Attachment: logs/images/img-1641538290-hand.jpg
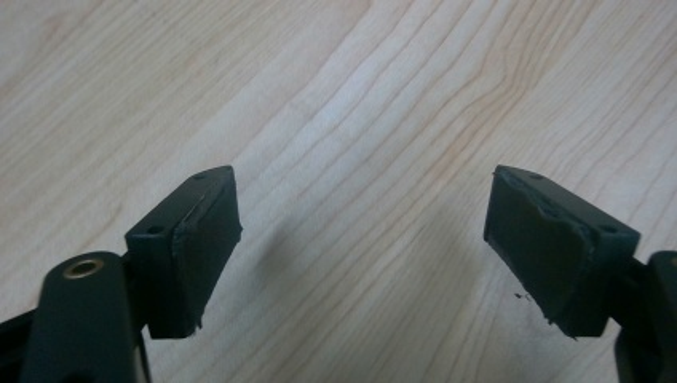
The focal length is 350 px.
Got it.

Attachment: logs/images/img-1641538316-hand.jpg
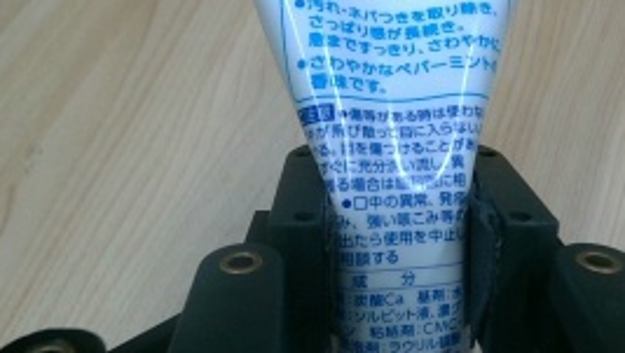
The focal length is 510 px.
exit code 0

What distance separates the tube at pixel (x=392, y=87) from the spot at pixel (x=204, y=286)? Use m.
0.045
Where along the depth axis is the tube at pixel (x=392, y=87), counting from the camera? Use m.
0.088
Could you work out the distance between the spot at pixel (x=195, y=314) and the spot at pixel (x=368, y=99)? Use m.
0.045
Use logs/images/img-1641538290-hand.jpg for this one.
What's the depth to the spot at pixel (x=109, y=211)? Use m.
0.121
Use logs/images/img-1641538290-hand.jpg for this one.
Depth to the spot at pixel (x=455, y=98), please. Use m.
0.128
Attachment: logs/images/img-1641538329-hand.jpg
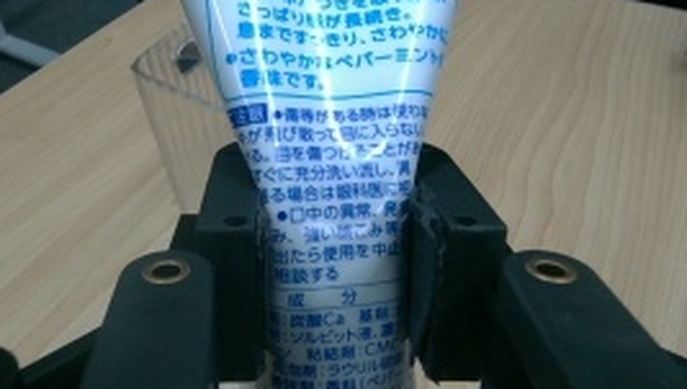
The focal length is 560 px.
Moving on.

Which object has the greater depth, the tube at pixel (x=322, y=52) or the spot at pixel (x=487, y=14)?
spot at pixel (x=487, y=14)
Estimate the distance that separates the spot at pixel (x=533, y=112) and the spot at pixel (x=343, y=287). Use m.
0.330
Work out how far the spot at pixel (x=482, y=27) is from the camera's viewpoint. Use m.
0.466
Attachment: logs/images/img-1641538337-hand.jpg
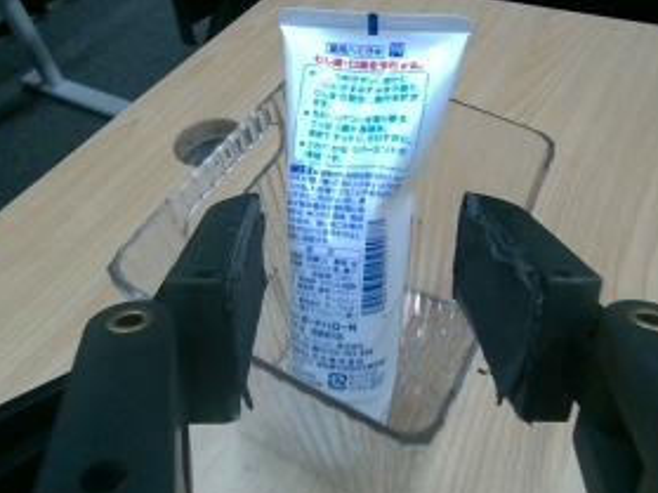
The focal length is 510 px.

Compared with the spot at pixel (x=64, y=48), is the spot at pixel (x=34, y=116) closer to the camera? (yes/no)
yes
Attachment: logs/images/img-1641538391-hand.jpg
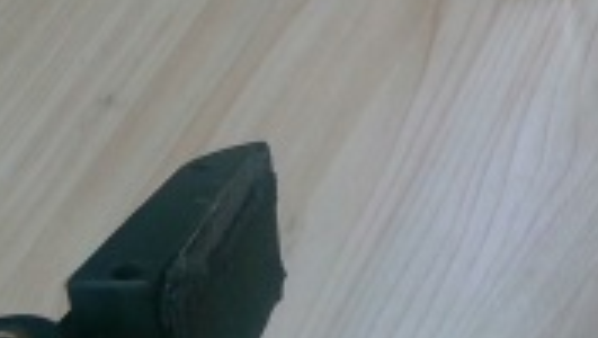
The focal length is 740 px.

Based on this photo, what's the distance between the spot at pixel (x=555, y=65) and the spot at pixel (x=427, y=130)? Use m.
0.047
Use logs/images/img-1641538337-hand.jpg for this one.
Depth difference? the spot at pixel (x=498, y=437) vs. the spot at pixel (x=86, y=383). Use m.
0.146
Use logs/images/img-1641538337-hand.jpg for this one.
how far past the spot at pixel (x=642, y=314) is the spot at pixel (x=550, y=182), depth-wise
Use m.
0.219
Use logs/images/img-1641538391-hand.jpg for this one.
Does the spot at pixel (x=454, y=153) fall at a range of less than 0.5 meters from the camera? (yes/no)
yes
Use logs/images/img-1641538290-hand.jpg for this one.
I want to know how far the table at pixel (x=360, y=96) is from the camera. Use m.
0.130
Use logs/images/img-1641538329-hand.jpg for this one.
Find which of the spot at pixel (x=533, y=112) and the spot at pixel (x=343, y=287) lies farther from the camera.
spot at pixel (x=533, y=112)
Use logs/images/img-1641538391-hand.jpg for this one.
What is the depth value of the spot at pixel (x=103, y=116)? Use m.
0.323
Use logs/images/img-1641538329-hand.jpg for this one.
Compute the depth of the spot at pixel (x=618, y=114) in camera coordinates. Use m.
0.389
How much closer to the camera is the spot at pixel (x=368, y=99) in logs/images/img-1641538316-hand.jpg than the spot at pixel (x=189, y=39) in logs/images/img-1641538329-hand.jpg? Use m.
0.151
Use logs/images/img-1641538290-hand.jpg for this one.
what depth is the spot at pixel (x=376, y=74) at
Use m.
0.133
